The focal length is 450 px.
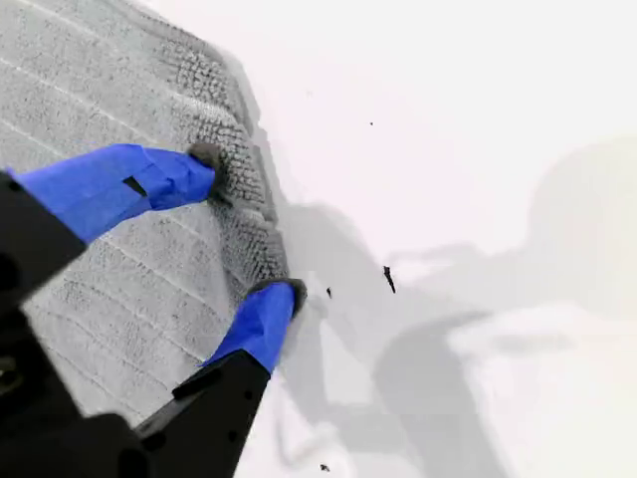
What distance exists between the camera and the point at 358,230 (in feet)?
0.473

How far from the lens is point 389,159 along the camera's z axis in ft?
0.442

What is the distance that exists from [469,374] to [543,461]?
0.033 meters

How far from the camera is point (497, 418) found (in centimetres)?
13.9

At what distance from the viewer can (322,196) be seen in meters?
0.147

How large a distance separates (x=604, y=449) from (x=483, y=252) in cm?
6.6

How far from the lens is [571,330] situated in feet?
0.411

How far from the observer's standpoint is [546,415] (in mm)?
133

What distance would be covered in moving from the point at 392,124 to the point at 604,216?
6.1 centimetres

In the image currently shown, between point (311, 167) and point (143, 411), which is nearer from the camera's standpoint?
point (311, 167)

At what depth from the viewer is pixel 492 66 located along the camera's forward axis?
0.118 metres

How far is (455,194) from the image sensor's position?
12.9 cm

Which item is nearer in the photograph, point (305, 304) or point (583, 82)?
point (583, 82)

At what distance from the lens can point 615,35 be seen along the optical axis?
0.105 metres

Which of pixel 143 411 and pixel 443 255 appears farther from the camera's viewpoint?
pixel 143 411

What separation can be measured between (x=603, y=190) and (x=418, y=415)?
8.9cm

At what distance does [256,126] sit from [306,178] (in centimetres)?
2.4

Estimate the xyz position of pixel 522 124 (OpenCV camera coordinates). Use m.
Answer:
(0.052, -0.030, 0.118)

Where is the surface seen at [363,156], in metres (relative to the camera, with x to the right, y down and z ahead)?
(0.013, -0.025, 0.138)

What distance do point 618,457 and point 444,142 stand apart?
102mm

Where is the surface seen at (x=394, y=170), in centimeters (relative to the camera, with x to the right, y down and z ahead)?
(2.2, -2.0, 13.5)
